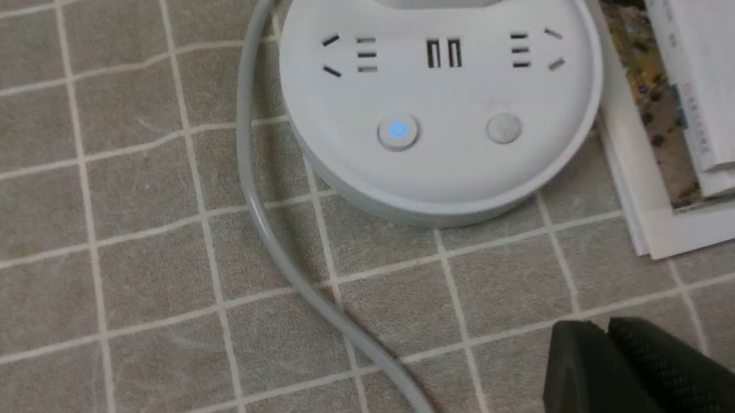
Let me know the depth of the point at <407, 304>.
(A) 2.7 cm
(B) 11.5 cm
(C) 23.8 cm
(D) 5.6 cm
C
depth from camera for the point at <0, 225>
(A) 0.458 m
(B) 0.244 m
B
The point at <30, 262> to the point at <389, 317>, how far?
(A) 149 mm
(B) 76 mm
A
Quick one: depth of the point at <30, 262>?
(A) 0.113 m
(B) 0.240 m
B
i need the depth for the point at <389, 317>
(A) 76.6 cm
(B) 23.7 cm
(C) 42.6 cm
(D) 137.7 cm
B
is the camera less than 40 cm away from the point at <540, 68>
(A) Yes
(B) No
A
